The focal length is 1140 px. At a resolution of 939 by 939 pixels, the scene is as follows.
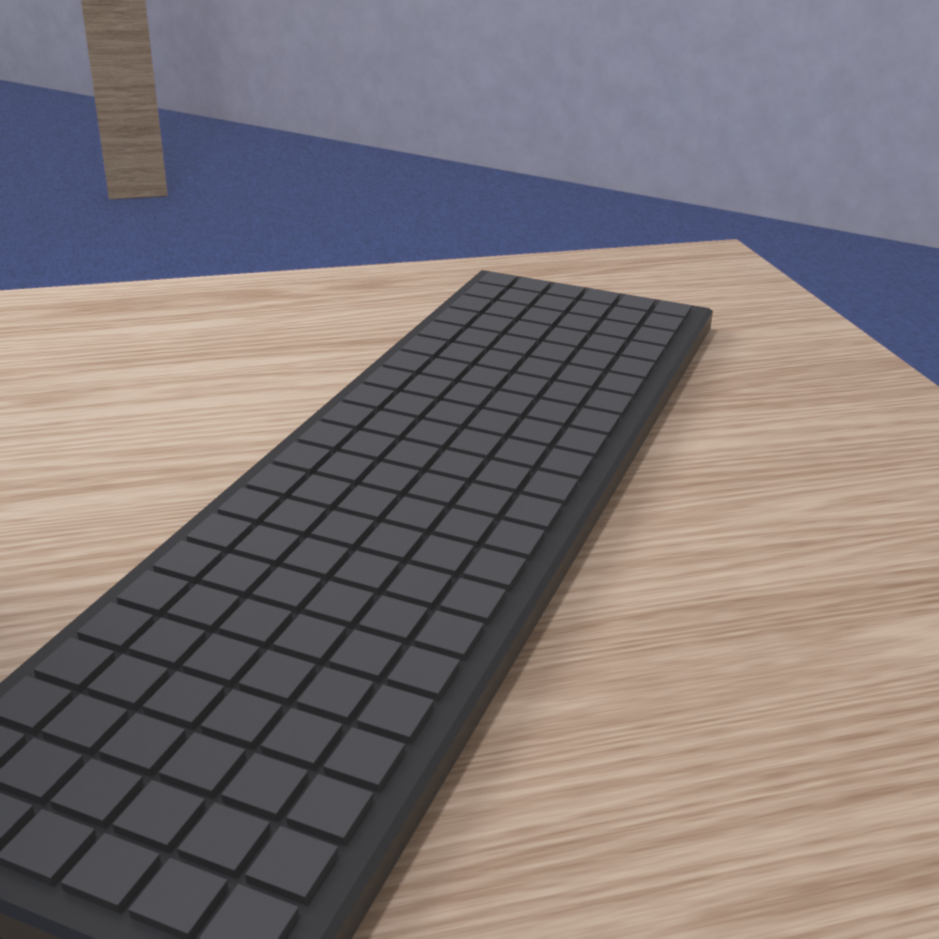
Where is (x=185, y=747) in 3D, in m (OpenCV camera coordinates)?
(-0.076, 0.074, 0.303)

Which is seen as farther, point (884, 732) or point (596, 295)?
point (596, 295)

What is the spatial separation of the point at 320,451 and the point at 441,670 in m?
0.14

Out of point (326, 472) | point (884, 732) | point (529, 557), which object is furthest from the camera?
point (326, 472)

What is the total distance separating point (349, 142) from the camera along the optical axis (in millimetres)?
3653

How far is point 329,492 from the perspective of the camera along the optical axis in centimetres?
41.6

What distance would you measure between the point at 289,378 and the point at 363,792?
280 mm

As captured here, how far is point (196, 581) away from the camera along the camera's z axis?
372 millimetres

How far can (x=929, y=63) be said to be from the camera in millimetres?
2721

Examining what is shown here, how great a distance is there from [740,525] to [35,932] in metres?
0.28

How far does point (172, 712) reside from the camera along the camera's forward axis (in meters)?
0.32

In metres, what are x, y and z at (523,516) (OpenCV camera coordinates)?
(0.019, 0.017, 0.405)

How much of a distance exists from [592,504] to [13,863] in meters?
0.23

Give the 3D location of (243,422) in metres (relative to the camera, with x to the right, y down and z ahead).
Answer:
(-0.099, -0.021, 0.497)

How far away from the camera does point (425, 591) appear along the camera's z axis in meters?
0.37

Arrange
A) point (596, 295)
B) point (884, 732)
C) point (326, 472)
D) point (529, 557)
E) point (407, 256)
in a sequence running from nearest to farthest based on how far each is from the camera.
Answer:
point (884, 732) < point (529, 557) < point (326, 472) < point (596, 295) < point (407, 256)

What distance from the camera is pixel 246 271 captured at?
2.64 metres

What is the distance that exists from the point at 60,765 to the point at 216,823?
48 millimetres

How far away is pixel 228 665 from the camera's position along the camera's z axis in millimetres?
332

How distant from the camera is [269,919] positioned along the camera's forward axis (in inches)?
10.13

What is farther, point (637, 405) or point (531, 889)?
point (637, 405)

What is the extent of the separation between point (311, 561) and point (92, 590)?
7.8cm

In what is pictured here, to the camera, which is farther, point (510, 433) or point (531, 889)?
point (510, 433)
